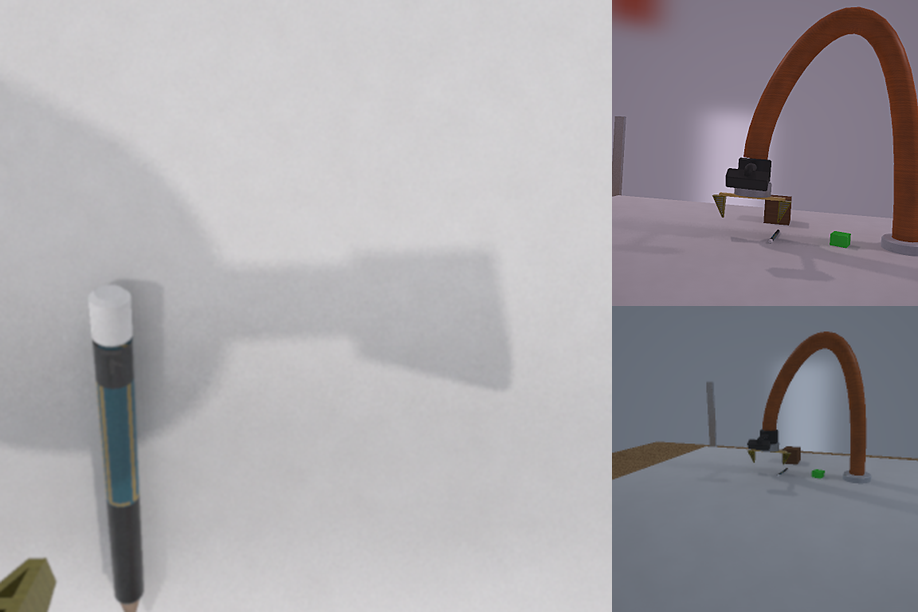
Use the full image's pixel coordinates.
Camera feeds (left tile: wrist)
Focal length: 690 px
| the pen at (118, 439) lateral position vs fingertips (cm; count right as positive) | -4.8 |
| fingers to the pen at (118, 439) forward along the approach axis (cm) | 2.6 |
